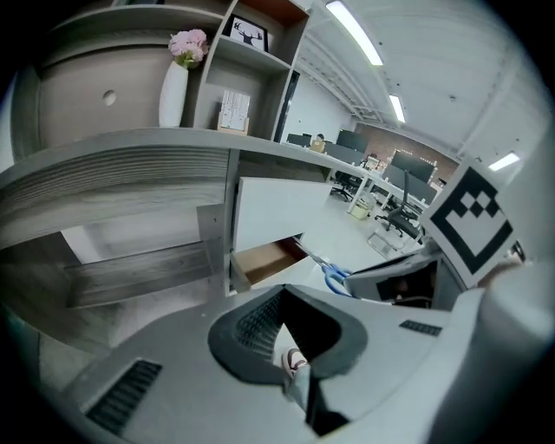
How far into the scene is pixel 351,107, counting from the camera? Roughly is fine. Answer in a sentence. From the viewpoint of this photo, pixel 351,107 is 3.1 meters away.
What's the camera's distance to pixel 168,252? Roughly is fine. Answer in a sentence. The distance from the camera to pixel 168,252 is 0.4 meters.
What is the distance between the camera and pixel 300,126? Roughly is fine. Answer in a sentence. The distance between the lens and pixel 300,126 is 3.1 meters.
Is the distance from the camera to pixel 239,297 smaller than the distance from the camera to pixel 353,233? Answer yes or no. Yes.
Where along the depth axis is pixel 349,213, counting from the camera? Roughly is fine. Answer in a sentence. By my estimate, pixel 349,213 is 2.1 meters from the camera.
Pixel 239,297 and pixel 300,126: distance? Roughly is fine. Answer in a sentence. The 3D distance between pixel 239,297 and pixel 300,126 comes to 4.1 meters.
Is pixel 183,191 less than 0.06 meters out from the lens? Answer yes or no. No.
